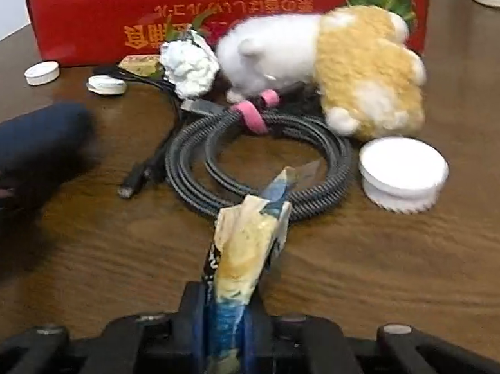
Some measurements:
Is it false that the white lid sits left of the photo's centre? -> yes
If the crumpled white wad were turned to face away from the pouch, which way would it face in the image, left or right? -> right
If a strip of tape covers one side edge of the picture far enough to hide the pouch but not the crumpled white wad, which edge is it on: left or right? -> left
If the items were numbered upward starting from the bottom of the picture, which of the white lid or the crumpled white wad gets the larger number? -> the crumpled white wad
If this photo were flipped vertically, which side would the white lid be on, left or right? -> right
